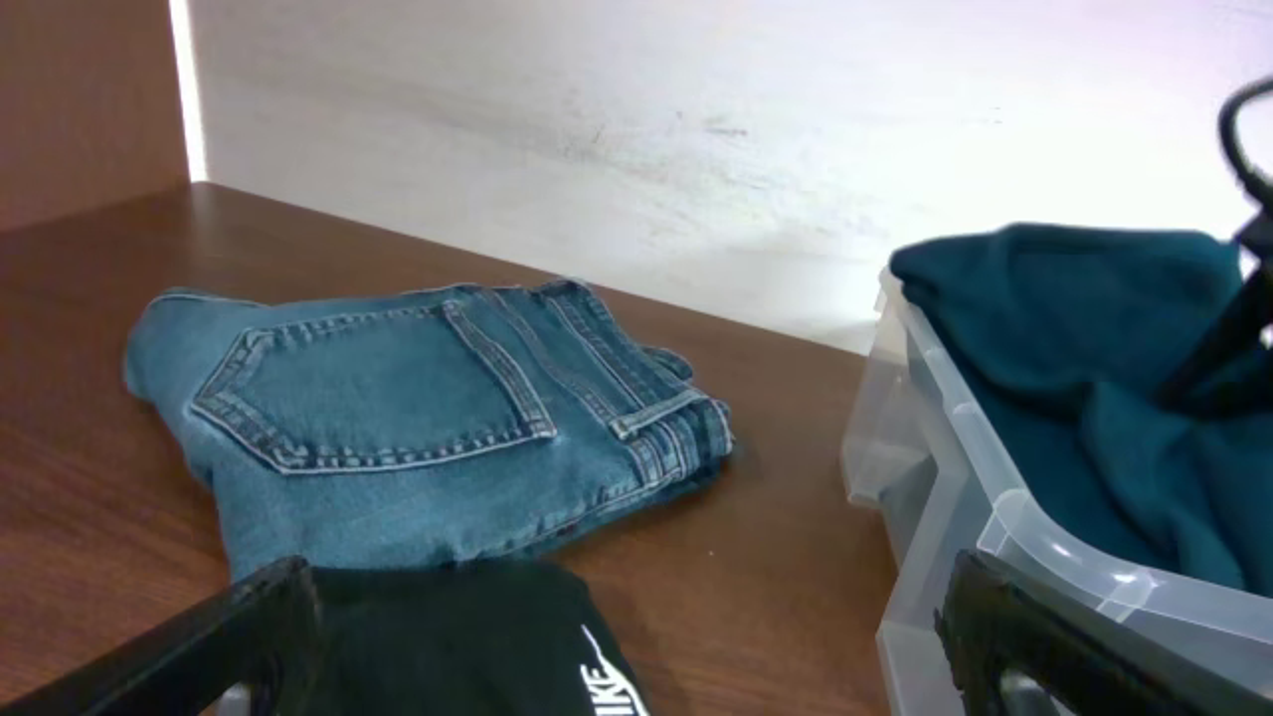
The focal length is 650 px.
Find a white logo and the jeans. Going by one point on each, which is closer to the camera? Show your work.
White logo: at (607, 683), depth ~ 23.0 cm
Jeans: at (422, 428), depth ~ 31.0 cm
Comparison: 23.0 < 31.0
Closer: white logo
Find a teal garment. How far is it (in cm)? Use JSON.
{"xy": [1071, 311], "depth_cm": 32.0}
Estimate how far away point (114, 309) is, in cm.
44.2
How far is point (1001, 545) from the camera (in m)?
0.211
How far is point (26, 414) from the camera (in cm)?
33.9
